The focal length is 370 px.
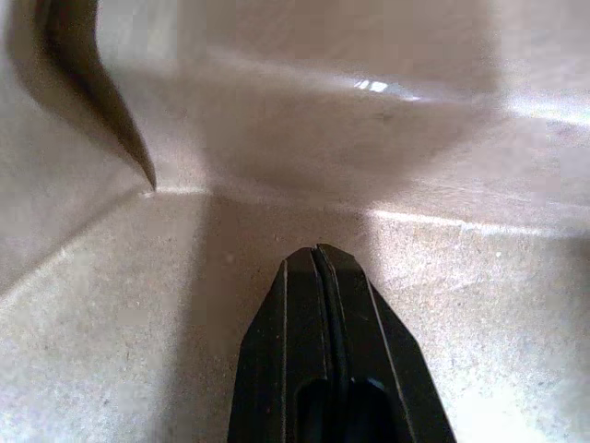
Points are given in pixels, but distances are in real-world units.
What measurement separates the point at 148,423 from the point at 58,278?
42 mm

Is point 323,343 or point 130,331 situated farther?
point 130,331

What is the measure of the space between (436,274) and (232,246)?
5.7cm

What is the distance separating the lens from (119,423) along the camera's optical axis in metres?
0.076

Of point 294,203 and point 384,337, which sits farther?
point 294,203

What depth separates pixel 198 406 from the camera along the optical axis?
0.262 feet

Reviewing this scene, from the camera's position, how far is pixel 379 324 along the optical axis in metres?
0.065

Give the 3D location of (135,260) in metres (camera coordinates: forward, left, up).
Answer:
(0.094, 0.039, -0.010)

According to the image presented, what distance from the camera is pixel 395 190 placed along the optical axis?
0.098m

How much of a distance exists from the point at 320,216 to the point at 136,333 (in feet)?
0.186

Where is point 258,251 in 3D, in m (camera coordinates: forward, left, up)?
(0.097, 0.008, -0.008)

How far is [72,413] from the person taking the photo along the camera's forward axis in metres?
0.077

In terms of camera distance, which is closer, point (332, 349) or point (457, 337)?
point (332, 349)

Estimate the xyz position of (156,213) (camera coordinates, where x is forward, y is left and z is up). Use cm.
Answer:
(9.9, 3.6, 0.2)

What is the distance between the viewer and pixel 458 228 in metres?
0.109

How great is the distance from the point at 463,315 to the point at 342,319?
2.02 inches

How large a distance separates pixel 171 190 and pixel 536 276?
0.349 feet

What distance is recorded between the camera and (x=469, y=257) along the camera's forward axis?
0.105 meters

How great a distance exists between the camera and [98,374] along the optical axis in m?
0.083

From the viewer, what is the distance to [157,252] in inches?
3.74
